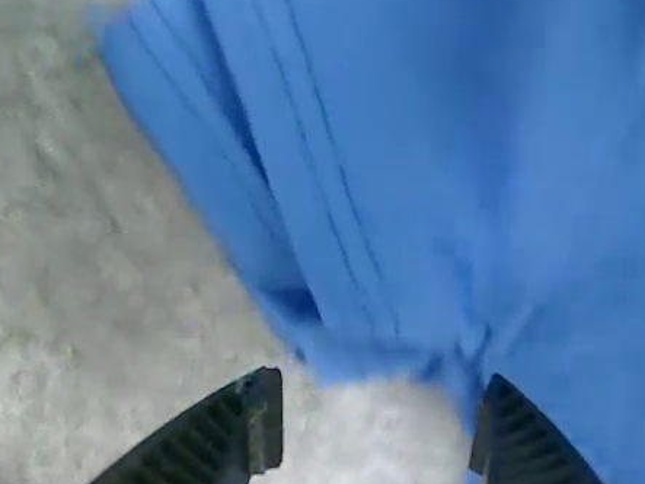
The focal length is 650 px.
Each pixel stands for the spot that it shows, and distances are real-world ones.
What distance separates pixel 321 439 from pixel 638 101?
0.408 feet

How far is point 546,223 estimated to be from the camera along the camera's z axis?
156 mm

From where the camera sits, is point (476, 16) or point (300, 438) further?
point (300, 438)

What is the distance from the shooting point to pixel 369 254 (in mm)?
159

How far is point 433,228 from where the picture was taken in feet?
0.520

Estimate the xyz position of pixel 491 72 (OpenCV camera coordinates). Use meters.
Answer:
(0.036, -0.036, 0.142)

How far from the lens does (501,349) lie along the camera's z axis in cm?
17.2

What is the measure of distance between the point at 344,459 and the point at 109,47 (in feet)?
0.433

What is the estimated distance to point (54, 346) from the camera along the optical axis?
18.6 cm

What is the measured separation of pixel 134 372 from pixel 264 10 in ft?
0.352

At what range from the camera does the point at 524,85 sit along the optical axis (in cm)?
14.2

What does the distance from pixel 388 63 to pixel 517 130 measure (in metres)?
0.032

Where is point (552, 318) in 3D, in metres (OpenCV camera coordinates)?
(0.059, 0.020, 0.168)

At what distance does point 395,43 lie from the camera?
14.1 centimetres

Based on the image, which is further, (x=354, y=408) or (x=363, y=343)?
(x=354, y=408)

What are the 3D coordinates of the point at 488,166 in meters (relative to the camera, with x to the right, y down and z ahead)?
(0.038, -0.017, 0.152)

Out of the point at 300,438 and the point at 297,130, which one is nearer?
the point at 297,130

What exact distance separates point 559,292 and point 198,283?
93 mm

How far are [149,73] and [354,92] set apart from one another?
4.5 centimetres

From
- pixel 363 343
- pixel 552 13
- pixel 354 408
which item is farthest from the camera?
pixel 354 408

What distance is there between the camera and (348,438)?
0.195 meters

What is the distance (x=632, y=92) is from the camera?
0.466 feet

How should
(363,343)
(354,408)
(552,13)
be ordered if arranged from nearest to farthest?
(552,13) < (363,343) < (354,408)
